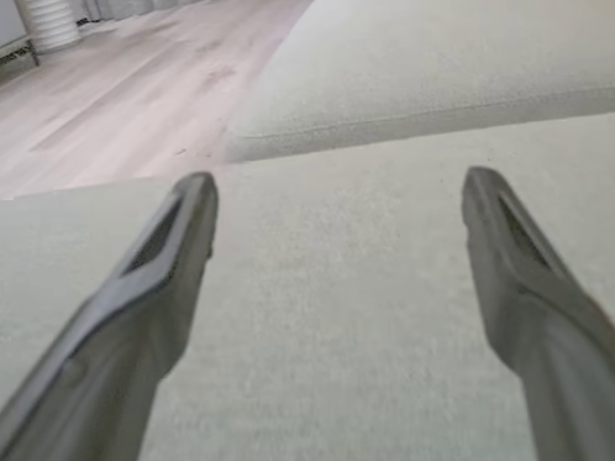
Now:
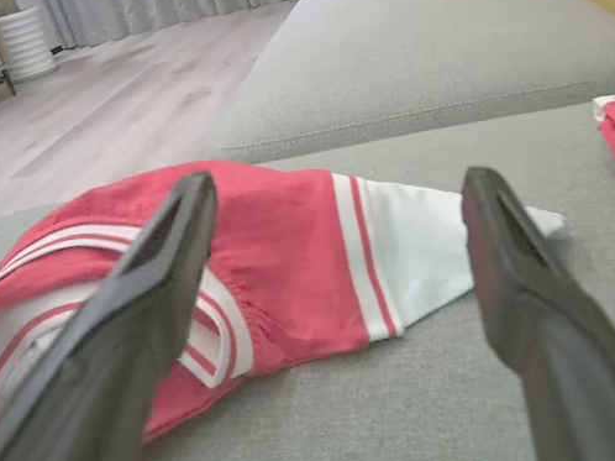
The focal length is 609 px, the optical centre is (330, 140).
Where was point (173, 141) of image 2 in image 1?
[194, 121]
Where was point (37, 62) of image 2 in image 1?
[62, 33]
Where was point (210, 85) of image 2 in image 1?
[233, 65]
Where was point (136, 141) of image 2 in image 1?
[156, 119]
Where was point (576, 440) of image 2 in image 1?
on the gripper
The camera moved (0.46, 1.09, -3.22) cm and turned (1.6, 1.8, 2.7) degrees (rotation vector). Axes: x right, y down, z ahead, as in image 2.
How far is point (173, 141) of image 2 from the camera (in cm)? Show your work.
Same point in image 1: (194, 121)
Lens distortion: small
With the camera's turn undone = (194, 121) rotated by (-1.6, -1.8, -2.7) degrees = (173, 145)
Shift in y = 145 - 141 = 4 px, too small to triangulate
Estimated depth ≈ 181.5 cm
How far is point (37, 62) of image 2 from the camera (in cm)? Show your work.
Same point in image 1: (62, 33)
Lens distortion: small
With the camera's turn undone = (62, 33) rotated by (-1.6, -1.8, -2.7) degrees = (36, 62)
Shift in x = 36 - 37 = -1 px, too small to triangulate
Estimated depth ≈ 330.7 cm
